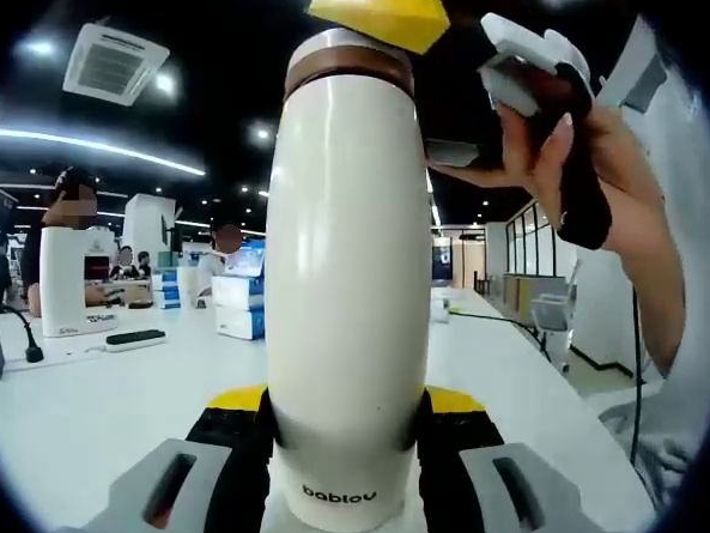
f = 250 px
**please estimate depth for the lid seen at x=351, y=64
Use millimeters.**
Estimated at 72 mm.

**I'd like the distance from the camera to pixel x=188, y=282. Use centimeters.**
About 70.6 cm from the camera.

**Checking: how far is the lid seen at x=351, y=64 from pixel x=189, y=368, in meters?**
About 0.342 m, straight-line.

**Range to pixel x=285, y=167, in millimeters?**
Estimated at 79 mm.

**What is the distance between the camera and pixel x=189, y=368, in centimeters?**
The depth is 25.4 cm.

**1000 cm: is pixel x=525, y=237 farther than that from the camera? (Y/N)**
N

